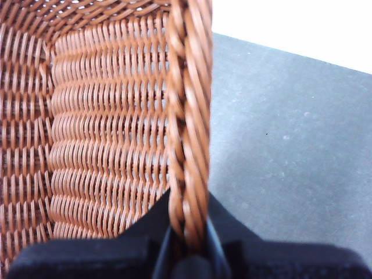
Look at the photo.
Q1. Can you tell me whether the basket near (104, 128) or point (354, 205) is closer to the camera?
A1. basket near (104, 128)

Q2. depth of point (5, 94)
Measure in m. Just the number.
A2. 0.212

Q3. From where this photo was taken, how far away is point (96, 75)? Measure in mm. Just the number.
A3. 206

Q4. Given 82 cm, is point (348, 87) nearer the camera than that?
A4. yes

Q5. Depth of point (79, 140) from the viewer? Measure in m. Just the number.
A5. 0.212

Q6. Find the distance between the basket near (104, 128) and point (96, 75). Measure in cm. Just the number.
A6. 4.3

